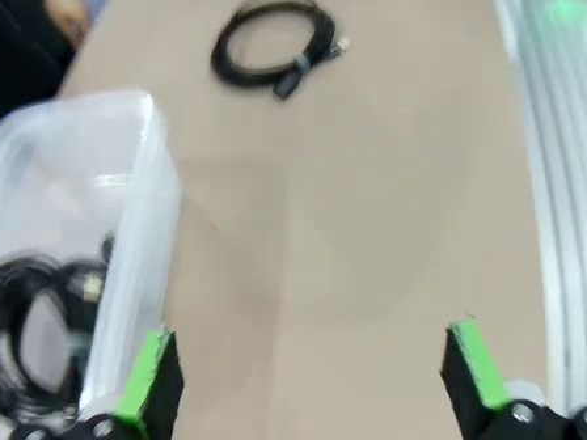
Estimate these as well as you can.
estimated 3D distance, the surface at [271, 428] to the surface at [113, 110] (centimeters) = 31.1
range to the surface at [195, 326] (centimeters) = 41.7
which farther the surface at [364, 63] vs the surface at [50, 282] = surface at [364, 63]
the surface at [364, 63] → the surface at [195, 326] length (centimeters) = 34.1
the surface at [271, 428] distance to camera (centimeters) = 36.5
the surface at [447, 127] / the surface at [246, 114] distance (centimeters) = 21.7
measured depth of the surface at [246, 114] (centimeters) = 51.7
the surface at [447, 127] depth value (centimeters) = 46.4
